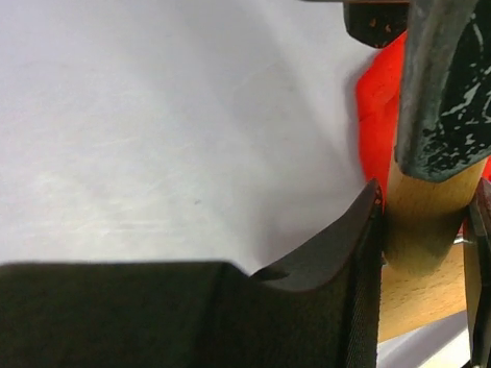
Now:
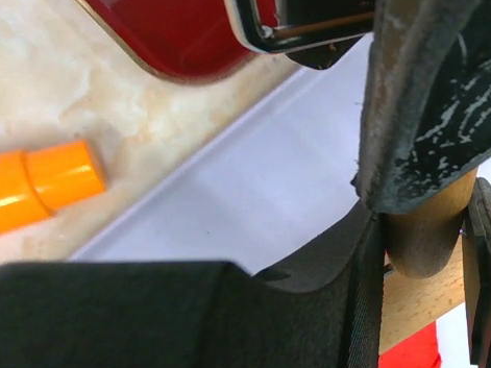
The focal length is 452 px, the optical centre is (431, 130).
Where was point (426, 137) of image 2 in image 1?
moved
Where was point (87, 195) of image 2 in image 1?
out of view
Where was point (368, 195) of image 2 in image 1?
on the gripper
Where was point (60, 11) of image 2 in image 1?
out of view
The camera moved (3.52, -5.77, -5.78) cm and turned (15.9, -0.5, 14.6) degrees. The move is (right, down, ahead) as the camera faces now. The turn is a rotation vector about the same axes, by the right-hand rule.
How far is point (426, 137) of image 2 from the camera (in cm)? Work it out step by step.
Match in image 1: it moved, so can't triangulate
Depth ~ 6.0 cm
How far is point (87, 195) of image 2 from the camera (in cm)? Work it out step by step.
Match in image 1: out of view, so can't triangulate
Depth ~ 18.9 cm
